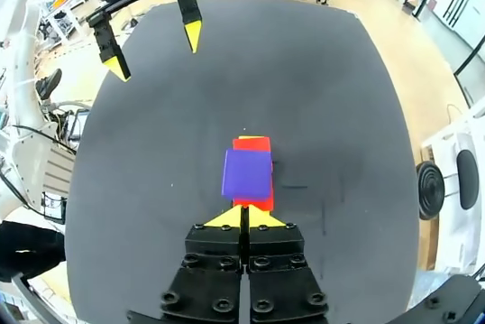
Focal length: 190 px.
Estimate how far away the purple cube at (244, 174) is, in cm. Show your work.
True size ≈ 3.4 cm
Edges: (224, 174), (270, 174)
Apparent size = 270 − 224 = 46 px
Distance from the camera = focal length × true size ÷ apparent size = 190 × 3.4 ÷ 46 = 14.0 cm
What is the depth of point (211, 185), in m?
0.258
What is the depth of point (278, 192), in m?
0.256
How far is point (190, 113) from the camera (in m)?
0.302
